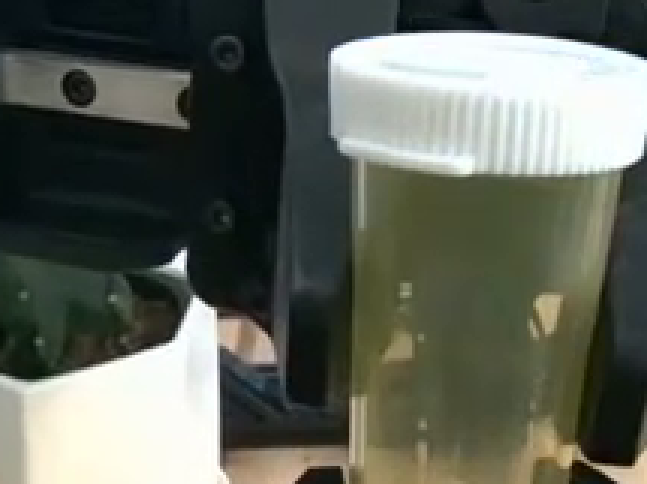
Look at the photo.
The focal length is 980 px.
1. Compared to pixel 416,142, how much farther from the lens is pixel 239,190 (inches)? Tell me briefly.
Just about 2.9 in.
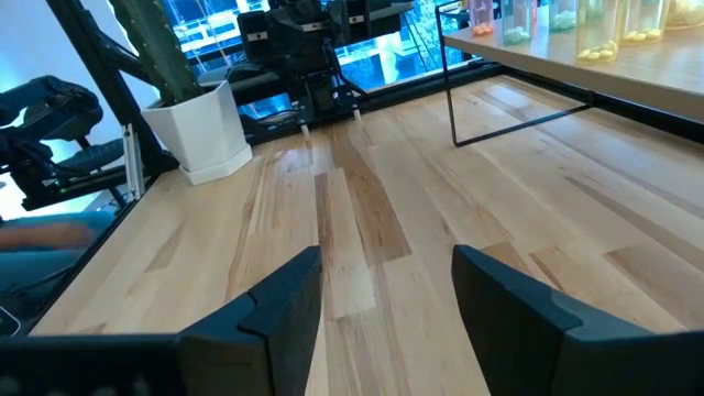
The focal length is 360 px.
2. Compared to pixel 285,212, how much farther from the lens is pixel 227,141 (inches)? Tell me briefly.
Just about 5.6 in.
